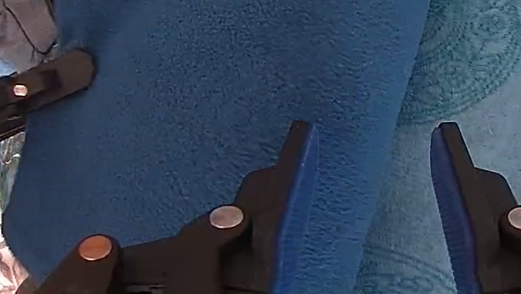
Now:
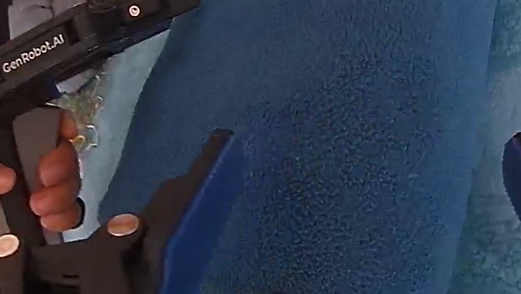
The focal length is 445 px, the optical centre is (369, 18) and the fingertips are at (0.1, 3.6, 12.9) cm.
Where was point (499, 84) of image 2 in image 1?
[396, 139]
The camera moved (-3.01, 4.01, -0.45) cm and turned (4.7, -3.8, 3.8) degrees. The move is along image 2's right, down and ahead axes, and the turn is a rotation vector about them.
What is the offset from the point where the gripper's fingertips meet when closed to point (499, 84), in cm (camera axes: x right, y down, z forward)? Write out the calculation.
In image 1: (396, 139)
Lens distortion: small
With the camera's turn undone = (396, 139) rotated by (-4.7, 3.8, -3.8) degrees = (436, 177)
Disparity in y = 177 − 84 = 93 px
Pixels from centre = 177 − 18 = 159 px
Depth = (focal length × move down − pixels from centre × move ahead) ÷ disparity = (445 × 4.01 − 159 × (-0.45)) ÷ 93 = (1784.45 − (-71.55)) ÷ 93 = 1856 ÷ 93 = 20.0 cm
Right of the camera ≈ 6.0 cm
Down from the camera ≈ 3.1 cm
Offset = (right, down, depth) − fingertips = (6.0, 3.1, 20.0) − (0.1, 3.6, 12.9) = (5.9, -0.5, 7.1) cm
Would the fingertips close on that exact spot? no
